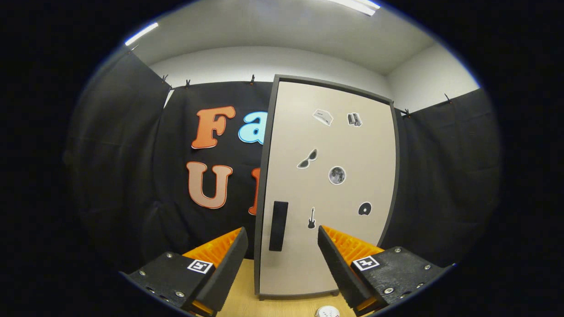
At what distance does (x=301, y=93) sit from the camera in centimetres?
33.3

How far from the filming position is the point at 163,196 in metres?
0.70

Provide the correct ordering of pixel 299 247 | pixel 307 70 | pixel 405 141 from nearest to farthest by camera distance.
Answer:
pixel 299 247 → pixel 405 141 → pixel 307 70

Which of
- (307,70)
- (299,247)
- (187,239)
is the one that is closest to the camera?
(299,247)

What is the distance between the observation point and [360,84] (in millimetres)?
1358

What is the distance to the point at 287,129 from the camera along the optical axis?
12.46 inches

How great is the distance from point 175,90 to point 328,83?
1.16 metres

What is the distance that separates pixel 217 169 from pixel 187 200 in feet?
1.00

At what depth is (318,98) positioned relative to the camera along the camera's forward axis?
333mm

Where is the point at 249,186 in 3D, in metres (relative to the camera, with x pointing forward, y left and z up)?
(0.745, 0.167, -0.160)

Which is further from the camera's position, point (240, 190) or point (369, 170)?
point (240, 190)

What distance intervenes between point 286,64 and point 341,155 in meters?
1.51

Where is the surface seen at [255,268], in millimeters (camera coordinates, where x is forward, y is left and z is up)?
(286, 69, -326)

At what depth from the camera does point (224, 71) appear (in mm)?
1212

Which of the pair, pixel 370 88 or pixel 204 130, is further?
pixel 370 88

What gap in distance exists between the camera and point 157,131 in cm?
73.8

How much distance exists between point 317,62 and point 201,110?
1395mm

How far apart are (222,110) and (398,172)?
93.6cm

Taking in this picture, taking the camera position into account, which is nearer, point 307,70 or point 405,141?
point 405,141

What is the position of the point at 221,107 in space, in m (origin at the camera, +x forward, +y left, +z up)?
(0.848, 0.380, 0.377)

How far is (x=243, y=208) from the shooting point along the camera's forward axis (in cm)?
73.0

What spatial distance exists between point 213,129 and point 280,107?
0.63 metres

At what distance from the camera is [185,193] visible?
29.06 inches
